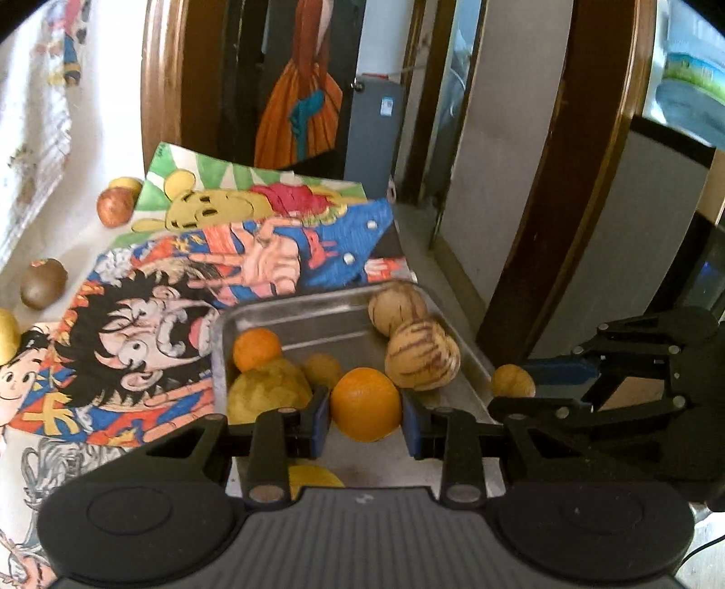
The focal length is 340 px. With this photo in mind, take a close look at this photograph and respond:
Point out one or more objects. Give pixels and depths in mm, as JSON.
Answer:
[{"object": "metal tray", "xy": [290, 317], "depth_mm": 286}, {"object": "orange", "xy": [365, 404], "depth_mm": 126}, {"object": "large yellow-green fruit", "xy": [268, 390], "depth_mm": 171}]

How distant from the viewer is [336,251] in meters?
0.345

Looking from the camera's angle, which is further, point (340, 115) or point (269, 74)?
point (340, 115)

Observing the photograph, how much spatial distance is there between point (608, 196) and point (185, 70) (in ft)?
2.762

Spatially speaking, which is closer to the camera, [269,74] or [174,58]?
[174,58]

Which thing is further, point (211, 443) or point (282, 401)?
point (282, 401)

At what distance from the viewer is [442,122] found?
77.76 inches

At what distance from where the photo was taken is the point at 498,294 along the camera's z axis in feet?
3.357

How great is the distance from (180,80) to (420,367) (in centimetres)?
54.3

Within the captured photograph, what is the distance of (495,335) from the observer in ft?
3.391

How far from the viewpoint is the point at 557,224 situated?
0.720m

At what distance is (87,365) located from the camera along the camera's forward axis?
20.6 cm

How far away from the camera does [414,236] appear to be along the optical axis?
190.5cm

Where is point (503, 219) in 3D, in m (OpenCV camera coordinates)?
(0.500, -0.346, 1.126)

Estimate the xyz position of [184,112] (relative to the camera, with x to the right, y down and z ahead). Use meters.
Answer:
(-0.301, -0.333, 0.422)

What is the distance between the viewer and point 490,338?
1071 millimetres

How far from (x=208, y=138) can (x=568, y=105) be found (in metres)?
0.847

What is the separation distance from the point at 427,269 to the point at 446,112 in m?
1.210
